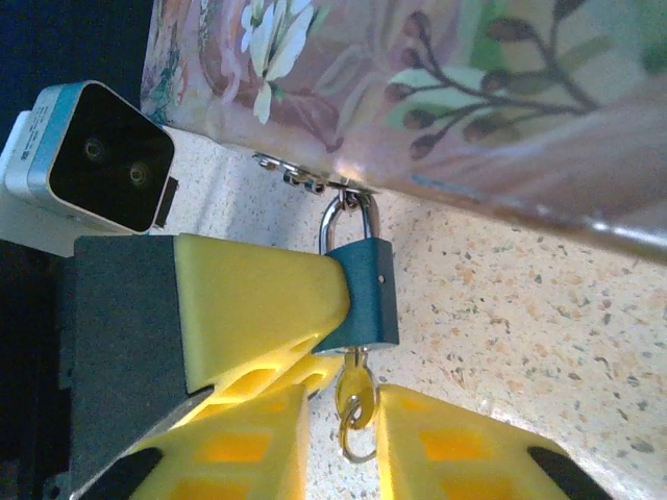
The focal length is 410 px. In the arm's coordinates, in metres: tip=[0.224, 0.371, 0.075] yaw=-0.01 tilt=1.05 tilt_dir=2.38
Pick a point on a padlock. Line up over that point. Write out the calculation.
Padlock: pixel (369, 327)
Spot straight below the gripper: (495, 380)
Offset right in the picture ≈ 0.006 m (measured parallel to the ground, though from here the point appears left of the landing spot)
Offset up in the picture ≈ 0.017 m
Picture right, in the arm's axes = (cos(yaw), sin(yaw)) = (cos(-0.01), sin(-0.01)) = (1.000, -0.010)
Picture up, in the arm's axes = (-sin(yaw), cos(yaw)) = (0.010, 1.000)
Move = offset right × picture right + offset up × picture up = 0.006 × (1.000, -0.010) + 0.017 × (0.010, 1.000) = (0.006, 0.017) m
Target = tip + move = (0.224, 0.371) + (0.006, 0.017) = (0.230, 0.388) m
Distance to move = √(0.006² + 0.017²) = 0.018 m
Lined up before moving (within 0.02 m)? 0.018 < 0.02, so yes
